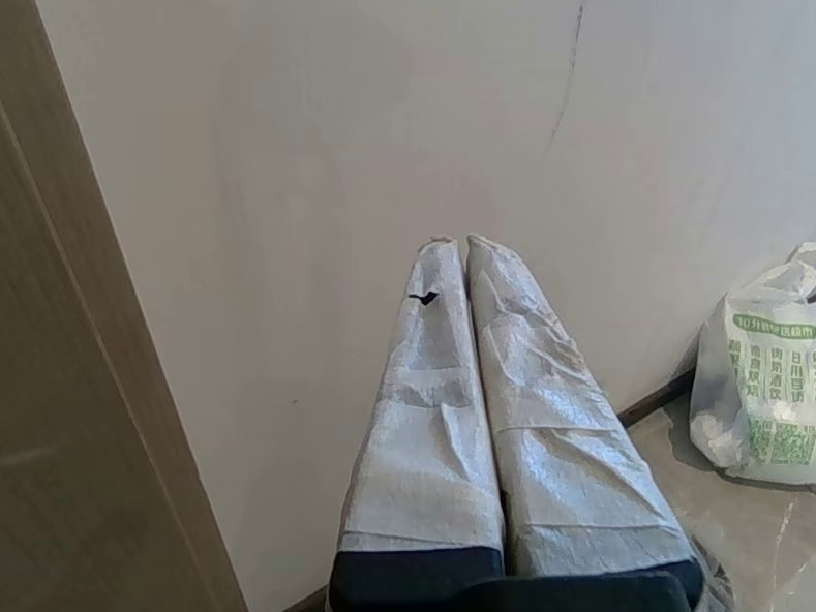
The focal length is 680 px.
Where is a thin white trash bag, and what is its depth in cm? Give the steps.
Position in the image: (778, 431)
Edges: (777, 266), (777, 482)
Apparent size = 482 - 266 = 216 px
True size ~ 32.5 cm
Distance = focal length * true size / apparent size = 680 * 32.5 / 216 = 102.3 cm
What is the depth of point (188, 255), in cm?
42.9
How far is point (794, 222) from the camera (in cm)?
97.3
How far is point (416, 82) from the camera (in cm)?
44.3
